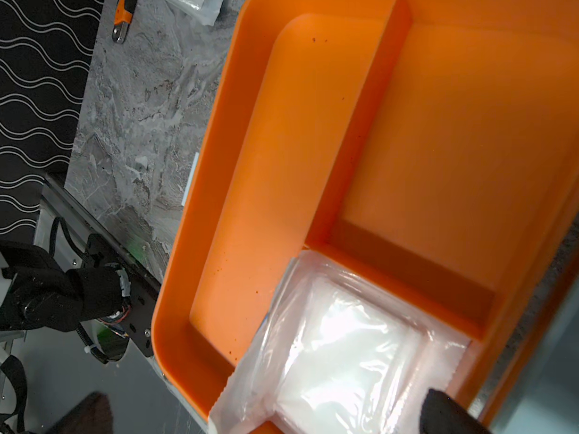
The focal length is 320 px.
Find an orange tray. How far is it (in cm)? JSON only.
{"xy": [427, 98], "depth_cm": 13.4}
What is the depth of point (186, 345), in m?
0.213
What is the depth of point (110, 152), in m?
0.465
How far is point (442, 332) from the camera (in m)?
0.126
